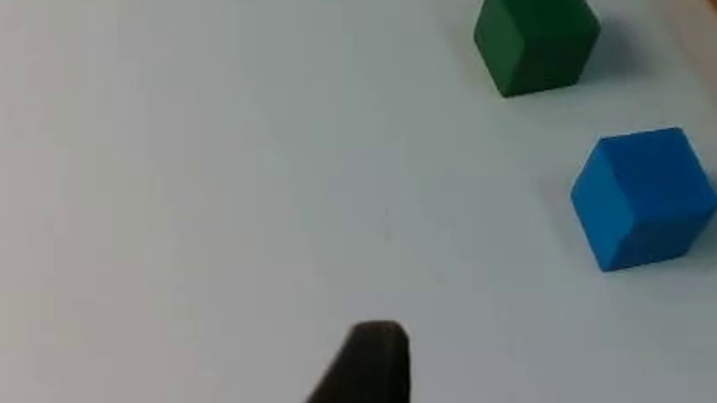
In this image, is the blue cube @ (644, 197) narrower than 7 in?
Yes

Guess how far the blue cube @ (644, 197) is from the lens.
Around 54.3 cm

